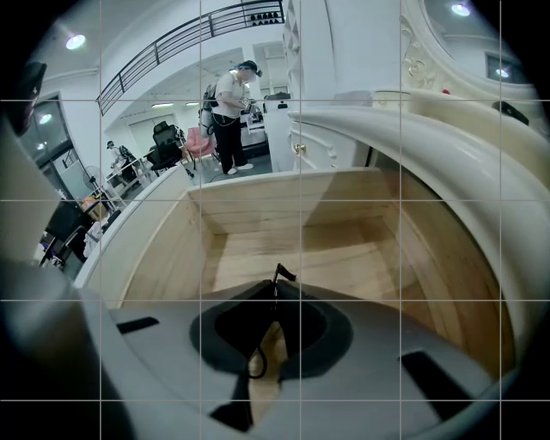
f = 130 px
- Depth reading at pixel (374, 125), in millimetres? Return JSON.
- {"estimate_mm": 73}
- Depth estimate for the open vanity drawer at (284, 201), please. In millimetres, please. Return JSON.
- {"estimate_mm": 141}
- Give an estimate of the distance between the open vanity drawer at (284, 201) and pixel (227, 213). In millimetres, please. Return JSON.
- {"estimate_mm": 69}
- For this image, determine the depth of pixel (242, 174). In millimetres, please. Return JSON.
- {"estimate_mm": 1838}
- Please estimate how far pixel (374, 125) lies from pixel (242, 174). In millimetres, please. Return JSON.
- {"estimate_mm": 1935}
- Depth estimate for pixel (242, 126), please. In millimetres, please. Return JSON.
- {"estimate_mm": 1986}
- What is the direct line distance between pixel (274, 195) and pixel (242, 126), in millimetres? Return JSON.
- {"estimate_mm": 2506}
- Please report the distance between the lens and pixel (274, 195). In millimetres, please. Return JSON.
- {"estimate_mm": 136}
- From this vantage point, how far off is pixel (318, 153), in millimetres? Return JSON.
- {"estimate_mm": 235}
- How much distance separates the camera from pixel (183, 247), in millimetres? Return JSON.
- {"estimate_mm": 117}
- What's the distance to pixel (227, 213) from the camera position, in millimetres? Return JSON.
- {"estimate_mm": 151}
